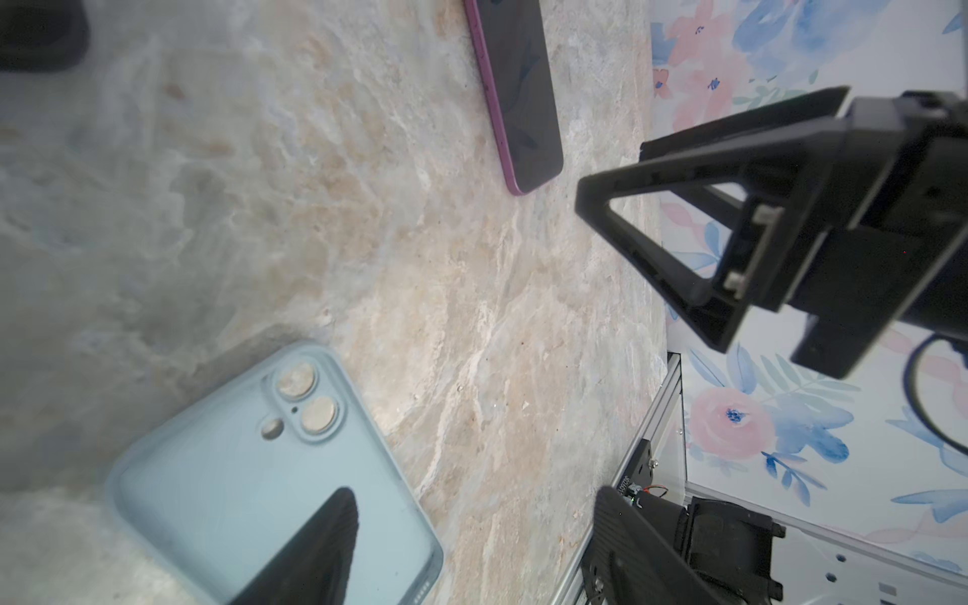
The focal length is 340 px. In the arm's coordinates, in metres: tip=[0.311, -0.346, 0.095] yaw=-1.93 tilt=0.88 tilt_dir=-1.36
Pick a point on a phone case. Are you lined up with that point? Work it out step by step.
Phone case: at (208, 471)
Going straight down, the gripper lands at: (338, 427)
Gap right in the picture ≈ -0.046 m
Gap up in the picture ≈ -0.002 m
Picture right, in the arm's axes = (cos(yaw), sin(yaw)) = (cos(-1.93), sin(-1.93)) = (-0.352, -0.936)
Picture up, in the arm's axes = (-sin(yaw), cos(yaw)) = (0.936, -0.352)
Move = gap right × picture right + gap up × picture up = -0.046 × (-0.352, -0.936) + (-0.002) × (0.936, -0.352) = (0.014, 0.044) m
Goal = tip + move = (0.311, -0.346) + (0.014, 0.044) = (0.325, -0.302) m
Length of the move = √(0.014² + 0.044²) = 0.046 m
Lined up (within 0.02 m)? 0.046 ≥ 0.02, so no
